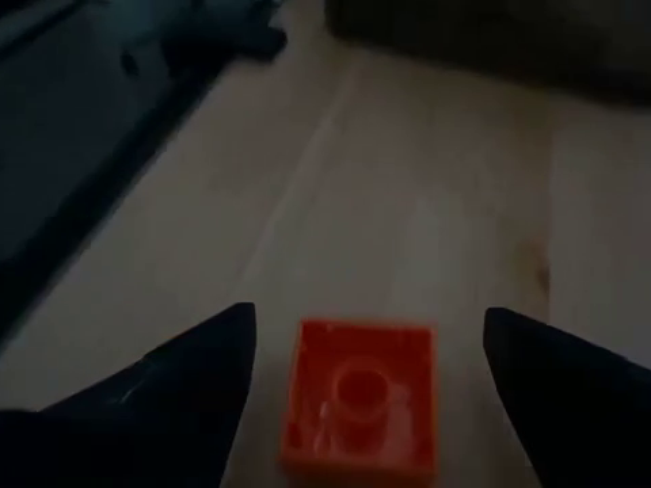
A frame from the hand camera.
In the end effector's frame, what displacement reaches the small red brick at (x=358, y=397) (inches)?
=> 0.2 inches left, 0.3 inches down, 0.7 inches back
